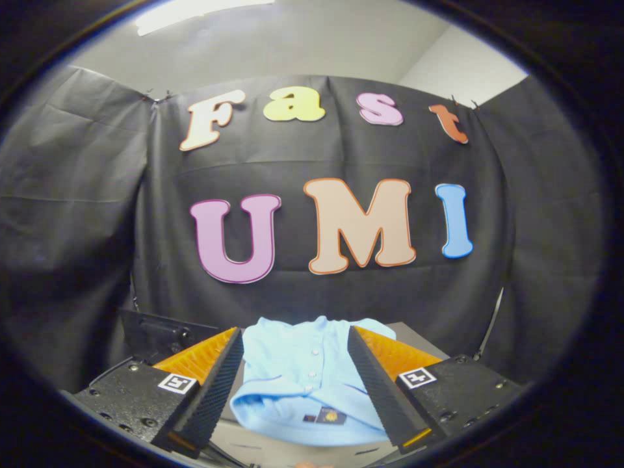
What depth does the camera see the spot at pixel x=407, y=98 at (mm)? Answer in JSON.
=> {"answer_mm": 662}
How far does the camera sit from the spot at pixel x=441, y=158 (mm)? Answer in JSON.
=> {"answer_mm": 629}
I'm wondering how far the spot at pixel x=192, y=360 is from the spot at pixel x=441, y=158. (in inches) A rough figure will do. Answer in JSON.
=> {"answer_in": 34}
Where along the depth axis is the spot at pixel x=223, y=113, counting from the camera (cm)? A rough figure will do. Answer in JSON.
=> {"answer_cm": 65}
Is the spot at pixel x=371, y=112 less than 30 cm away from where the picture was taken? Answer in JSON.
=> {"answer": false}
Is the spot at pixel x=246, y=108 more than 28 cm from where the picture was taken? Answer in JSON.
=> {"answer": true}
